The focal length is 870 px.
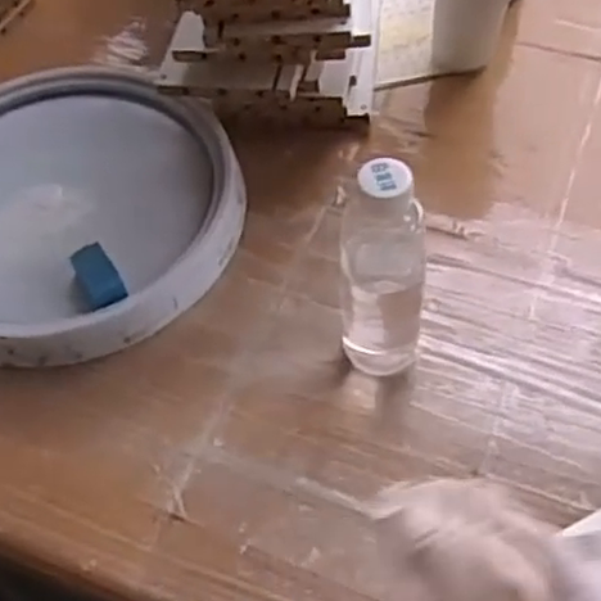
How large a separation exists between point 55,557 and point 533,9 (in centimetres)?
71.2

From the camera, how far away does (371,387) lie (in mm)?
638

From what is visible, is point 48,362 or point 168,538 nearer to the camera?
point 168,538

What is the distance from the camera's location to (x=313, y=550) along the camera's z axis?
0.570 metres

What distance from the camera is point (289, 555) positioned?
0.571 m

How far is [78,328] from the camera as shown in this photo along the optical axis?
2.154 ft

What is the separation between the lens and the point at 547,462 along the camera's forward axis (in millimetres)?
601

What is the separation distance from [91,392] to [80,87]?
0.321 metres

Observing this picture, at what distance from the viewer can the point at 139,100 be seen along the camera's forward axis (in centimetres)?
79.5

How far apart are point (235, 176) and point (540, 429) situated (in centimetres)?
32.1

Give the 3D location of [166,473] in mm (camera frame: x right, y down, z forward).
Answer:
(-94, 120, 607)

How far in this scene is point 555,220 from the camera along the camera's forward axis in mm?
731

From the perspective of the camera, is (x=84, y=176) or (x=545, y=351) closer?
(x=545, y=351)

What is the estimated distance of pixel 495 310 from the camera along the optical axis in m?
0.670

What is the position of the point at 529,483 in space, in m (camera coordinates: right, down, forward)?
(0.156, 0.124, 0.595)

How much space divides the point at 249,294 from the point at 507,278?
0.676ft

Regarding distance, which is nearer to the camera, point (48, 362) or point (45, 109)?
point (48, 362)

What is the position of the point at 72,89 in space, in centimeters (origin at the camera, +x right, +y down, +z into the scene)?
(-21.6, -20.0, 81.5)

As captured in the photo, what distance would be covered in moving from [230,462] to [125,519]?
3.16 inches

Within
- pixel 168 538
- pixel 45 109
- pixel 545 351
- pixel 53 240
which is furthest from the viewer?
pixel 45 109

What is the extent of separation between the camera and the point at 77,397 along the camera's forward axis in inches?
25.59

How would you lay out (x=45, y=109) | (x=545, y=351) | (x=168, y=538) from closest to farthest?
(x=168, y=538) → (x=545, y=351) → (x=45, y=109)
